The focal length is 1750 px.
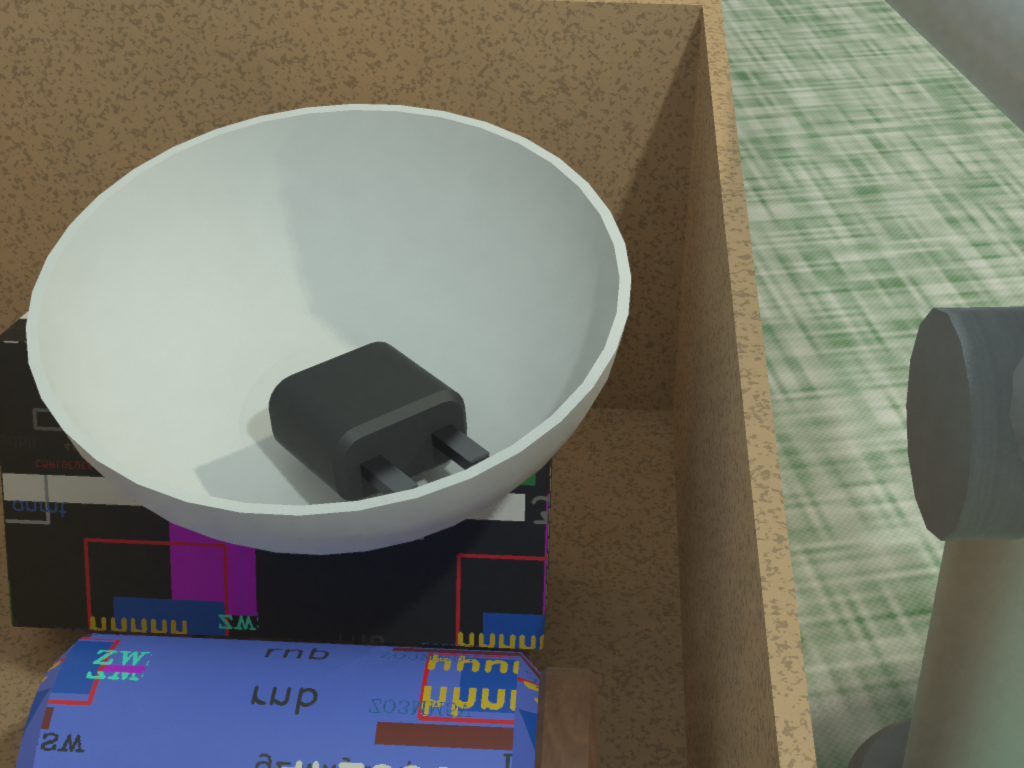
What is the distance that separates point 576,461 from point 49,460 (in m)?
0.21

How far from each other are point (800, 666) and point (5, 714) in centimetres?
30.9

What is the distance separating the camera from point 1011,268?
0.79 m

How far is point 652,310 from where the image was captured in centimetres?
65.8

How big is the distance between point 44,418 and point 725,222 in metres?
0.22

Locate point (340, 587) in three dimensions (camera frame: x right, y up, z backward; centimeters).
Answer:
(-5.3, -6.3, -54.2)

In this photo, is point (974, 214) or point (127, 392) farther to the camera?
point (974, 214)

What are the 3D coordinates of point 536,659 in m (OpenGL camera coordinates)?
(0.008, -0.089, -0.565)

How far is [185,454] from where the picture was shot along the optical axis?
48.1 centimetres

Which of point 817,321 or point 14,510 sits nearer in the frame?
point 14,510

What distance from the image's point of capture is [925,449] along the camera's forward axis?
0.41 meters

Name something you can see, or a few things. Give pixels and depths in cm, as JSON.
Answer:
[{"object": "plug", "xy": [371, 422], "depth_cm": 45.0}]

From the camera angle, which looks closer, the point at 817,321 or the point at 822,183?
the point at 817,321

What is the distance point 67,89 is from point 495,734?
31.7 cm

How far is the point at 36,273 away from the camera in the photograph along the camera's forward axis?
66.4 centimetres

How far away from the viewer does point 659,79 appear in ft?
1.99

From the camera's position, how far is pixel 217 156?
0.51 m

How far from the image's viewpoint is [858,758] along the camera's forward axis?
1.604 ft
